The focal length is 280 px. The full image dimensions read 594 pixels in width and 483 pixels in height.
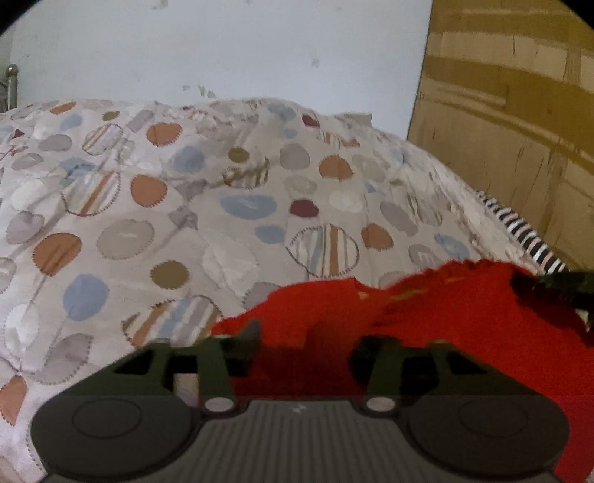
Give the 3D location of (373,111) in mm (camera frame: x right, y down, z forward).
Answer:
(399, -798, 1316)

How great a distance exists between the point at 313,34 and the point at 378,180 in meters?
1.10

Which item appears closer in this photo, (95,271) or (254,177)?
(95,271)

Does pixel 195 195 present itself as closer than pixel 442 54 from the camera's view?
Yes

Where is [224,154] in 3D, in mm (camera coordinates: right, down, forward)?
(-124, -169, 417)

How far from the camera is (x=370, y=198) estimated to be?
1.329ft

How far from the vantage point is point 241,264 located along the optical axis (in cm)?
27.4

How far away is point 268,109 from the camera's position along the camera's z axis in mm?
503

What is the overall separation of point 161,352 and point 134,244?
0.22m

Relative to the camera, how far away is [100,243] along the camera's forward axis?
243mm

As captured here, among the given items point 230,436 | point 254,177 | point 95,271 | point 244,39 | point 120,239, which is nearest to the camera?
point 230,436

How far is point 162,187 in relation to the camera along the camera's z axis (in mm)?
330

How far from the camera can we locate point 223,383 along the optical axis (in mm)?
69

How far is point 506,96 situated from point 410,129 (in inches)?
27.44

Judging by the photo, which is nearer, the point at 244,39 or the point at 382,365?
the point at 382,365

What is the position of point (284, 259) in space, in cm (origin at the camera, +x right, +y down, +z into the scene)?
(-1.6, 0.2, 28.6)

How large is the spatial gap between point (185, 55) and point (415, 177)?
1171mm

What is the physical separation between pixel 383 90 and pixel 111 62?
1426mm

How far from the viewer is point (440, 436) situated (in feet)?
0.14

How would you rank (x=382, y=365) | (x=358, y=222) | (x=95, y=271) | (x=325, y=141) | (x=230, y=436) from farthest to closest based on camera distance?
(x=325, y=141), (x=358, y=222), (x=95, y=271), (x=382, y=365), (x=230, y=436)

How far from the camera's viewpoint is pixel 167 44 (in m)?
0.88

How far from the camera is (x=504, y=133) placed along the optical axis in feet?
2.61

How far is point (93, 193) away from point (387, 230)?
39.3 cm
